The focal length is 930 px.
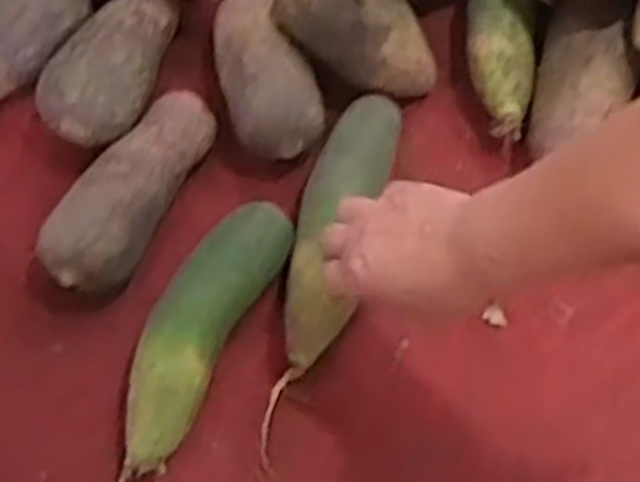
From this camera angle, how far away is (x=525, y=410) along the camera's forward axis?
0.652m

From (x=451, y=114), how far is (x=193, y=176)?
203 mm

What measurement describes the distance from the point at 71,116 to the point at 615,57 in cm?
39.1

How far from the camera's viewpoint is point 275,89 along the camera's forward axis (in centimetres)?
66.0

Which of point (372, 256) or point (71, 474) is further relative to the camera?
point (71, 474)

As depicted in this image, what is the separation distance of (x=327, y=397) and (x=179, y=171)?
0.198m

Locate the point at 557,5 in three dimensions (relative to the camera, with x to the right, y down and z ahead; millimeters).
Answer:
(180, -179, 710)

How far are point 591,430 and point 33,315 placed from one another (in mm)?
415

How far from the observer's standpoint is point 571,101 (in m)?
0.663

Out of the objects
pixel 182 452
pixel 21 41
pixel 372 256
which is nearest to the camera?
pixel 372 256

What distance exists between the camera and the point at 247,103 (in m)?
0.668

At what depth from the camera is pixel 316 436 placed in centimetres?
63.9

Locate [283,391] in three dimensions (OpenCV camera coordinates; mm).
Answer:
(-26, 107, 656)

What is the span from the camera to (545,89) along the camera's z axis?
2.234 ft

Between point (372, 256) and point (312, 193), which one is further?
point (312, 193)

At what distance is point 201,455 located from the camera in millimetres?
634

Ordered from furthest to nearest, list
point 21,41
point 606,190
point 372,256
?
point 21,41 → point 372,256 → point 606,190

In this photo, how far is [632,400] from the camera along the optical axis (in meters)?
0.653

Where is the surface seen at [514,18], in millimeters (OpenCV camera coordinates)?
(145, -166, 697)

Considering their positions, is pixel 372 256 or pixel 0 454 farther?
pixel 0 454

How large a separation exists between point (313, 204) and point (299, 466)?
7.17 inches

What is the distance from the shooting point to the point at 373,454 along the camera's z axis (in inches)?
25.10

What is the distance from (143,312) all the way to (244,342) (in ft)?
0.269
